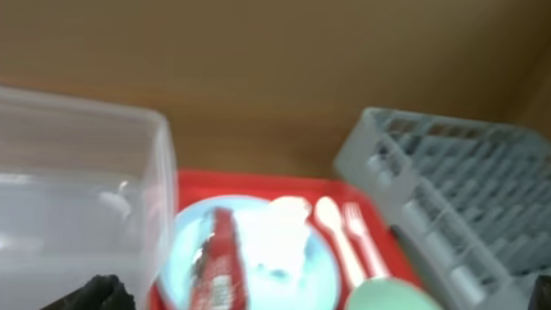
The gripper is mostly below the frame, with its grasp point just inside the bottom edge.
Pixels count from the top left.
Question: To point the jaws dead-on at the plate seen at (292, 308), how much should they move horizontally and vertically in the gripper's own frame? I need it in mm.
Answer: 39 mm left, then 248 mm down.

Question: Exercise: find the lateral displacement from the fingertips to the red sachet wrapper. I need it in mm.
Answer: 102 mm left.

